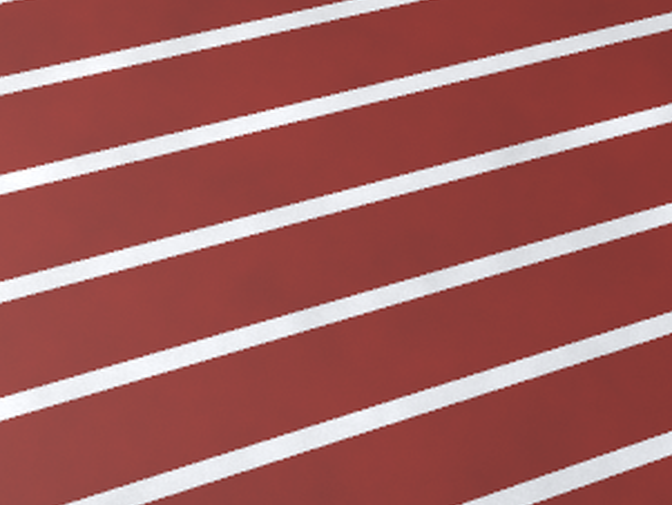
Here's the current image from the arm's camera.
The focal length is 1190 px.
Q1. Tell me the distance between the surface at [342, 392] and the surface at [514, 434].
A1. approximately 6.1 cm

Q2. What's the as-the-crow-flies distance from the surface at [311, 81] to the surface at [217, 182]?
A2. approximately 5.7 cm

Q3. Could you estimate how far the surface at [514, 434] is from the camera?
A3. approximately 40.8 cm

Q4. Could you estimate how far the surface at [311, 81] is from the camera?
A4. approximately 46.8 cm

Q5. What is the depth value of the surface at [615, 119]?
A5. approximately 46.4 cm

